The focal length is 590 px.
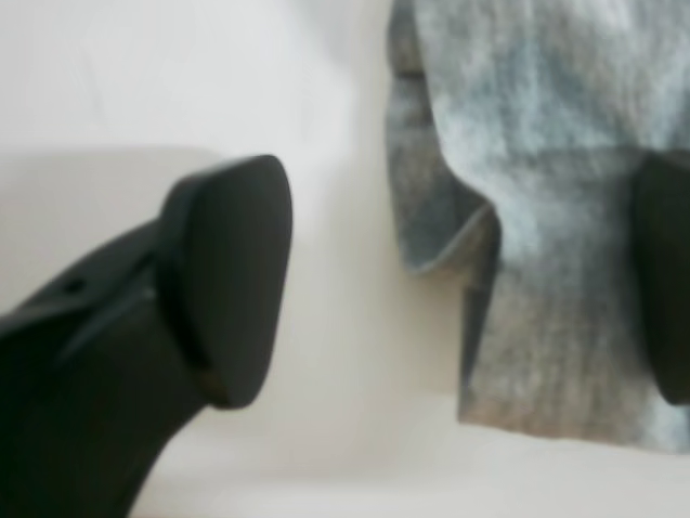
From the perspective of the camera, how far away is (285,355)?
159 millimetres

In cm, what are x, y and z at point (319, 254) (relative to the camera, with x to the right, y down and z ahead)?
(-0.5, -0.1, 14.9)

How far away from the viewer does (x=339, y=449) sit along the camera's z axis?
160mm

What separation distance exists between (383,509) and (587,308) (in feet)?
0.285

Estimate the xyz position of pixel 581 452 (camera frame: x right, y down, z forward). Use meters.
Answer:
(0.058, 0.048, 0.139)

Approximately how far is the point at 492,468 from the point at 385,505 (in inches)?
1.24

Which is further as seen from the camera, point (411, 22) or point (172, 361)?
point (411, 22)

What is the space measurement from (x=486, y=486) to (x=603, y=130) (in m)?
0.094

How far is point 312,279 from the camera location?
15.1 cm

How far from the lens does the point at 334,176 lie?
142 millimetres

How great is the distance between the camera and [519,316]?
0.109m

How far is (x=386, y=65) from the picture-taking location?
0.132 m

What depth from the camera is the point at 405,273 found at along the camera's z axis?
14.2cm

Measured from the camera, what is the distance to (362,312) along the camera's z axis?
0.487ft

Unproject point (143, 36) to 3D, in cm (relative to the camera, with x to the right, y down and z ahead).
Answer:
(-4.7, -5.3, 15.2)

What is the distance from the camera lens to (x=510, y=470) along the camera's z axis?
146mm

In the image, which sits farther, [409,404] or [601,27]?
[409,404]

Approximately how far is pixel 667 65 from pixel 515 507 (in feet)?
0.369

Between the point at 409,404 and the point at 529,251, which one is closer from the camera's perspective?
the point at 529,251

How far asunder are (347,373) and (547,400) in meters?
0.056

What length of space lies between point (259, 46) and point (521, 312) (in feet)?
0.283
